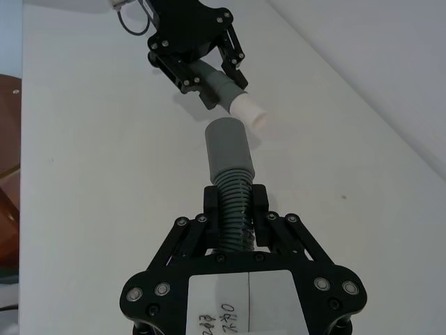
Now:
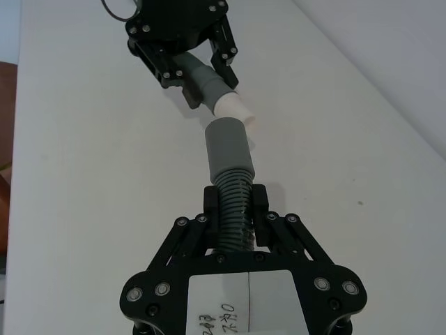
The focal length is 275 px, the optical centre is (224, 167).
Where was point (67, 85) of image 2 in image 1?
[67, 93]
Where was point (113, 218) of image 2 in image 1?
[115, 212]
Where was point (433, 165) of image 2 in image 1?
[405, 160]
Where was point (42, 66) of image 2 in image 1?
[43, 76]
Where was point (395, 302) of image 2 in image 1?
[371, 280]
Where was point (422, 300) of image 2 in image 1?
[395, 277]
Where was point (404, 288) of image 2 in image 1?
[379, 267]
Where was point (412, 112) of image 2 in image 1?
[386, 112]
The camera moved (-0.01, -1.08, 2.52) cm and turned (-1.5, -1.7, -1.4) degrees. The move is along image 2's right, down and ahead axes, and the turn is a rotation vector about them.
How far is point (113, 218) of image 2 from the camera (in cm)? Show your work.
Match in image 1: (115, 212)
Lens distortion: small
Without the rotation = (115, 212) rotated by (1.5, 1.7, 1.4) degrees = (124, 202)
Parallax in y = 202 - 218 = -16 px
Pixels from centre = 202 - 167 = 35 px
Depth = (focal length * move down - pixels from centre * move ahead) / parallax = (275 * (-1.08) - 35 * 2.52) / (-16) = (-297 - 88.2) / (-16) = -385.2 / (-16) = 24.1 cm
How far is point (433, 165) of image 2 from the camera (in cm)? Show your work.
Match in image 1: (405, 160)
Lens distortion: small
Without the rotation = (405, 160) rotated by (1.5, 1.7, 1.4) degrees = (417, 157)
Parallax in x = 417 - 433 = -16 px
Pixels from centre = 417 - 224 = 193 px
Depth = (focal length * move right - pixels from centre * move ahead) / parallax = (275 * (-0.01) - 193 * 2.52) / (-16) = (-2.75 - 486.36) / (-16) = -489.11 / (-16) = 30.6 cm
